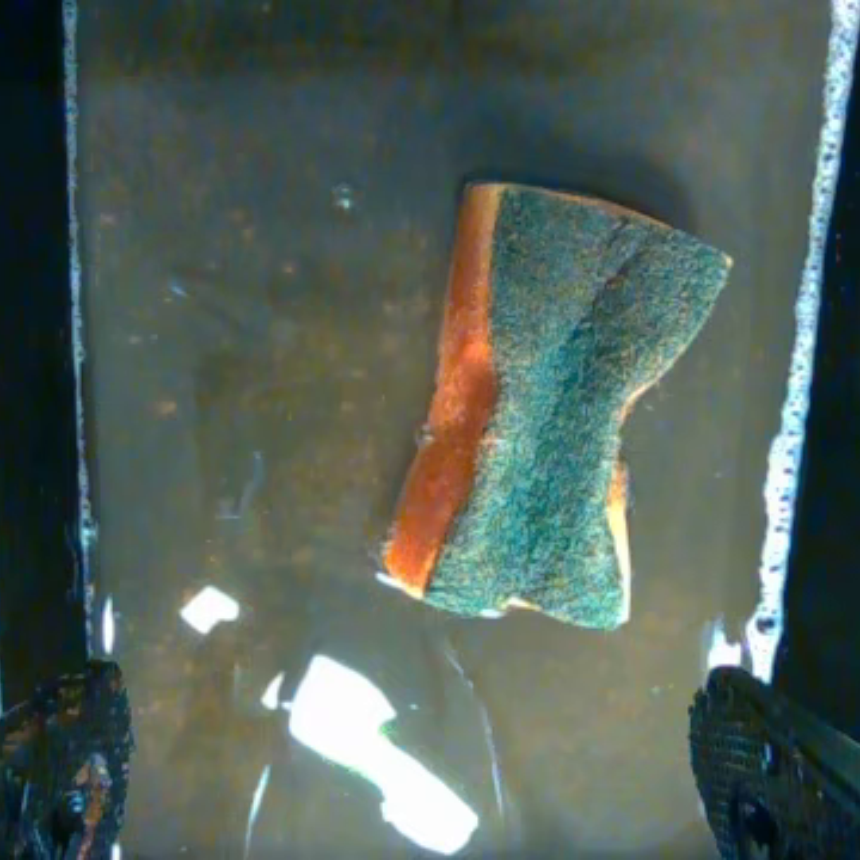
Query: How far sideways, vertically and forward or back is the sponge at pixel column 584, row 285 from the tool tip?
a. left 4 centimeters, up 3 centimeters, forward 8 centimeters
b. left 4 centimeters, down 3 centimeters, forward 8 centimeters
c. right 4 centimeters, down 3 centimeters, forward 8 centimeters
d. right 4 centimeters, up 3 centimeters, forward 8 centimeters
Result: d.
